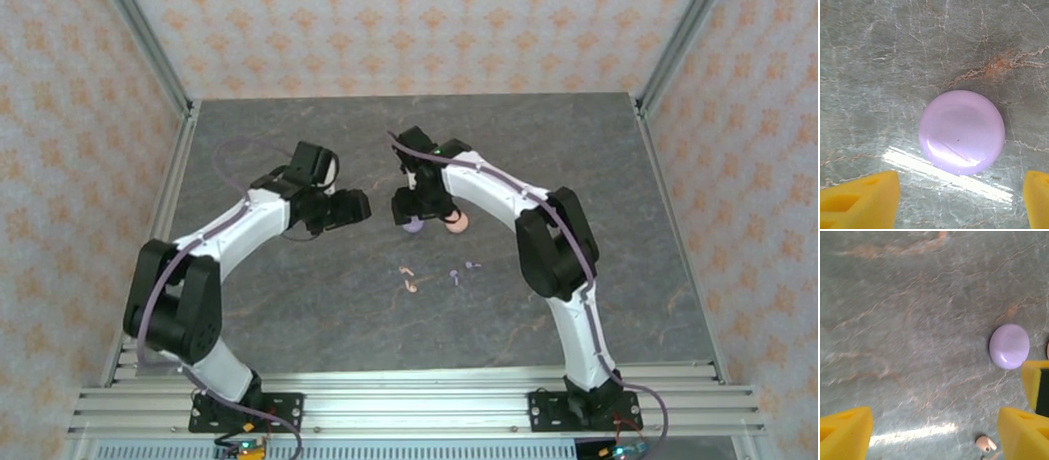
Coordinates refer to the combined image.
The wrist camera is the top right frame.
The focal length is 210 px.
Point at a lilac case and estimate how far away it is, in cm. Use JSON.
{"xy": [961, 132], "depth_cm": 11.2}
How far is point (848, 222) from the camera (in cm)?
5.5
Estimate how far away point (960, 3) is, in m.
0.117
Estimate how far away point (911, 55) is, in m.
0.128
